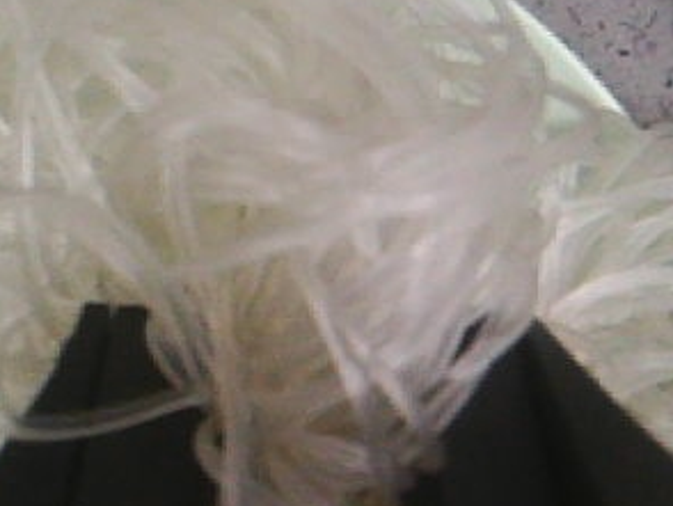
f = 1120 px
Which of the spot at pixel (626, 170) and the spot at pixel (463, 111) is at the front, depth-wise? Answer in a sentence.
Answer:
In the depth comparison of the spot at pixel (626, 170) and the spot at pixel (463, 111), the closer one is the spot at pixel (463, 111).
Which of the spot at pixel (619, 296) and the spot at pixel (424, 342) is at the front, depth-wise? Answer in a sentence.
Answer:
In the depth comparison of the spot at pixel (619, 296) and the spot at pixel (424, 342), the closer one is the spot at pixel (424, 342).
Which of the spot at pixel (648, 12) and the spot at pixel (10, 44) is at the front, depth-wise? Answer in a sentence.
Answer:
In the depth comparison of the spot at pixel (648, 12) and the spot at pixel (10, 44), the closer one is the spot at pixel (10, 44).
